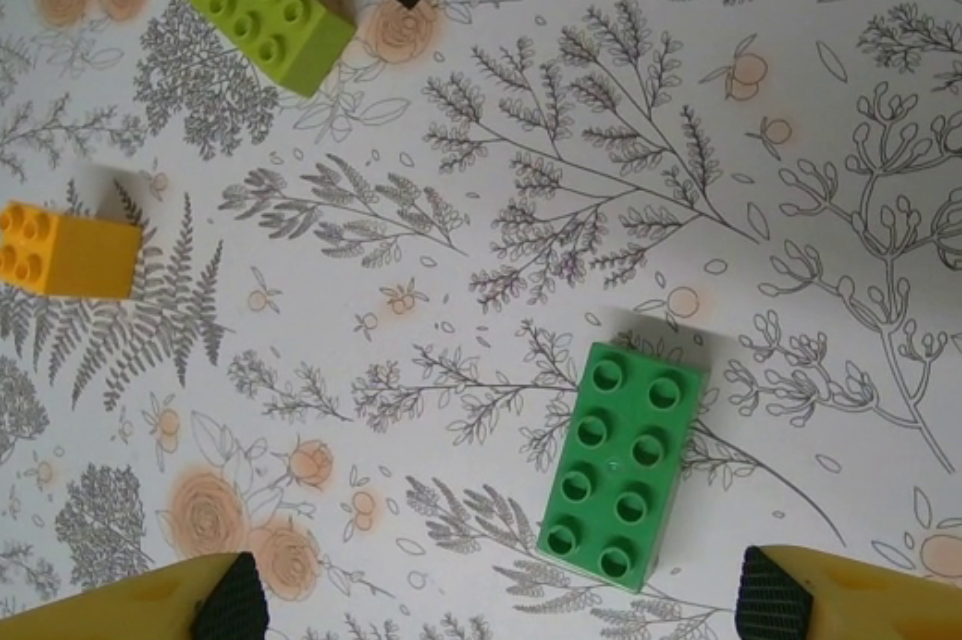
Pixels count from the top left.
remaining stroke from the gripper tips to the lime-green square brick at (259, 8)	21.0 centimetres.
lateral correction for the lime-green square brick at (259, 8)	Left.
